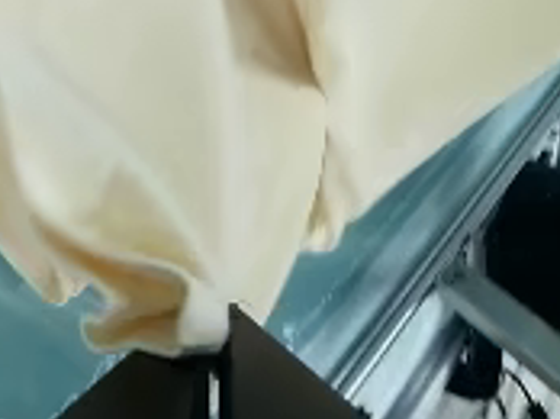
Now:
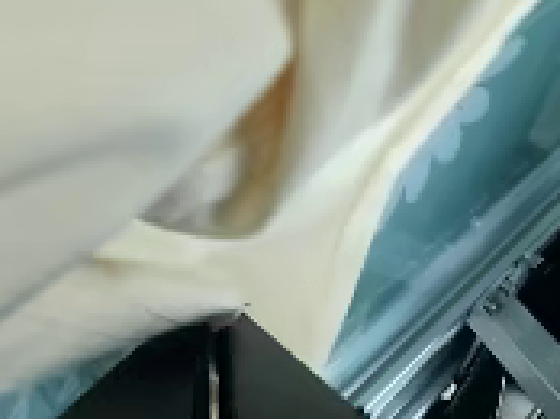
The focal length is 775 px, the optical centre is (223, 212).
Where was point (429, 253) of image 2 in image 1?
[387, 244]
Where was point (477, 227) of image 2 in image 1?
[427, 216]
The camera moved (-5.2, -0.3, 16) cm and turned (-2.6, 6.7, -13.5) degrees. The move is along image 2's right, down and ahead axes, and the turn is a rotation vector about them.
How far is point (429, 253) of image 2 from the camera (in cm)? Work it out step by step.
In image 1: (387, 244)
Lens distortion: small
With the camera's turn undone = (387, 244) rotated by (2.6, -6.7, 13.5) degrees = (287, 235)
Shift in x = 287 - 429 = -142 px
Pixels from centre = 287 - 223 = 64 px
Depth = (focal length * move right - pixels from centre * move ahead) / shift = (775 * (-5.2) - 64 * 16) / (-142) = (-4030 - 1024) / (-142) = -5054 / (-142) = 35.6 cm
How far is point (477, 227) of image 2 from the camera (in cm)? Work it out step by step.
In image 1: (427, 216)
Lens distortion: small
With the camera's turn undone = (427, 216) rotated by (2.6, -6.7, 13.5) degrees = (331, 217)
Shift in x = 331 - 477 = -146 px
Pixels from centre = 331 - 223 = 108 px
Depth = (focal length * move right - pixels from centre * move ahead) / shift = (775 * (-5.2) - 108 * 16) / (-146) = (-4030 - 1728) / (-146) = -5758 / (-146) = 39.4 cm
